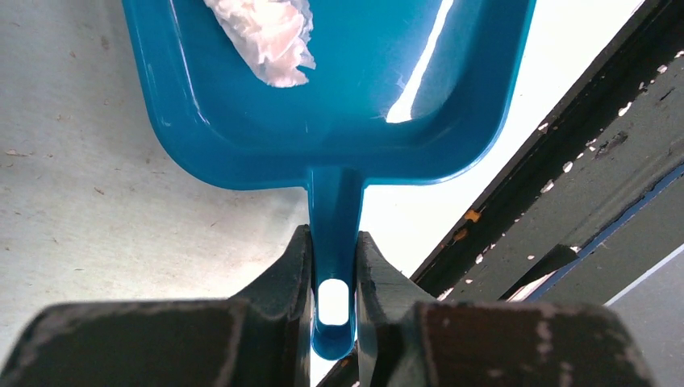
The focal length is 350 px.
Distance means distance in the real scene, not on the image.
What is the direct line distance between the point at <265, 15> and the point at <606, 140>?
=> 6 in
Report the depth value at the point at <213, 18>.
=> 4 in
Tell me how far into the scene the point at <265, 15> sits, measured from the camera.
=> 4 in
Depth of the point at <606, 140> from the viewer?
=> 6 in
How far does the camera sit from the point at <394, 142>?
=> 6 in
